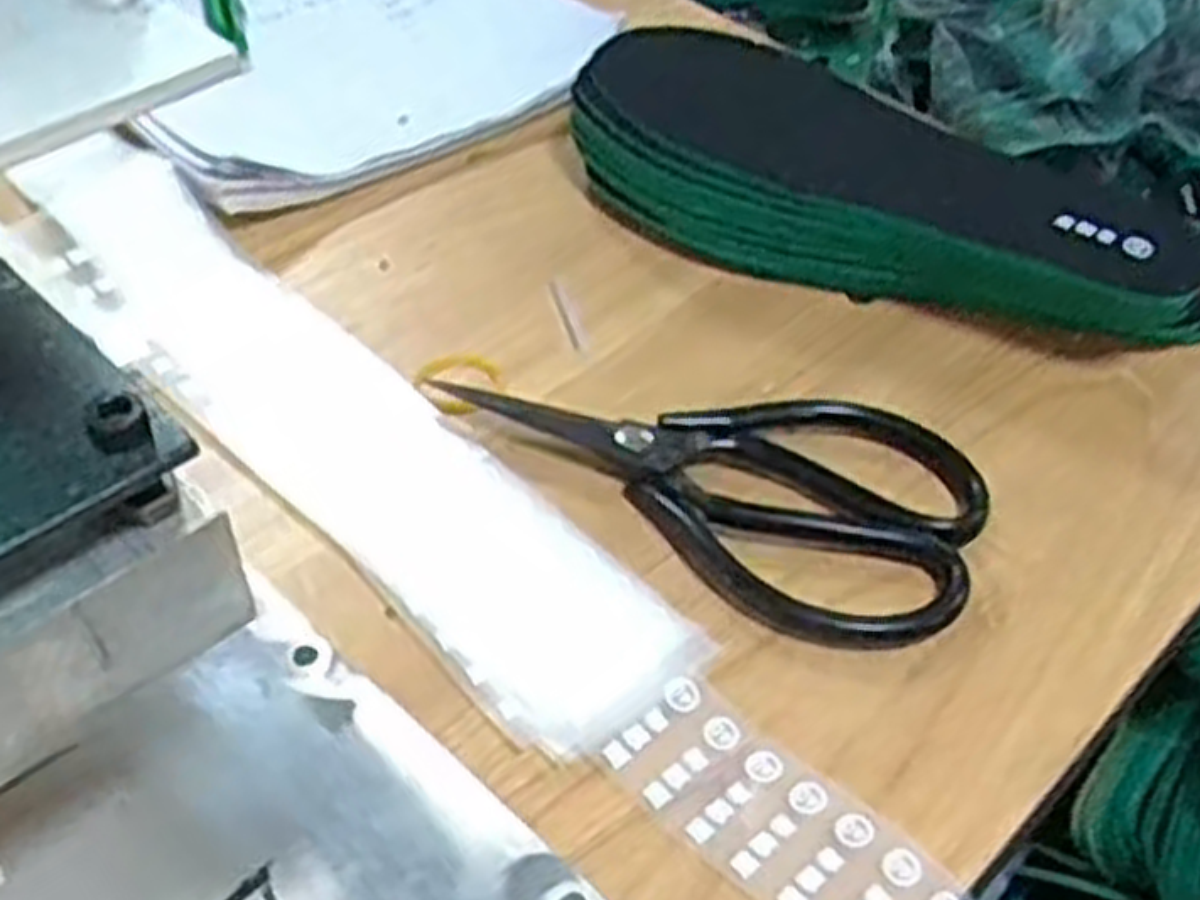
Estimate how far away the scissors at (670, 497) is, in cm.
45.1
